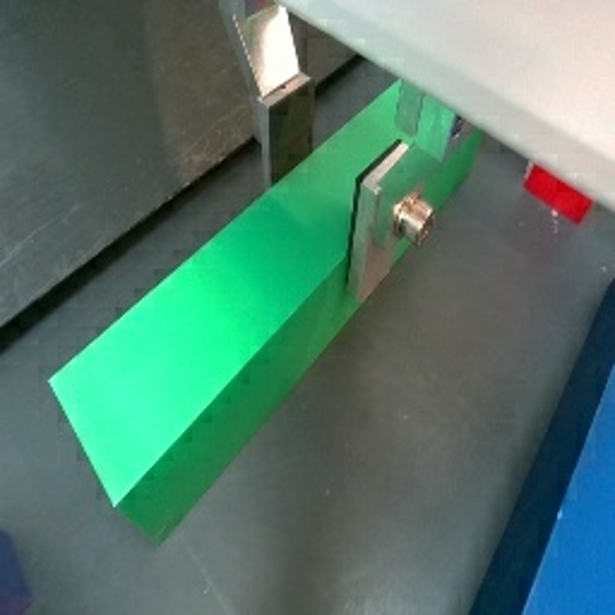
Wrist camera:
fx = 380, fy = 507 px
What distance is the surface at x=522, y=440 from the camera at?
13.7 centimetres
From the camera, how far is the surface at x=524, y=568?
9.3 centimetres
depth of the surface at x=154, y=229 relative to the surface at x=46, y=51, how much more
3.2 centimetres
What's nearer the camera in this picture, the surface at x=426, y=130 or the surface at x=46, y=428?
the surface at x=426, y=130
Find the depth of the surface at x=390, y=251.
15.5 centimetres
How far do you reckon the surface at x=46, y=51 is from the surface at x=524, y=568?
21.1 centimetres
dist the surface at x=522, y=440 to the surface at x=390, y=251?
7.3 centimetres
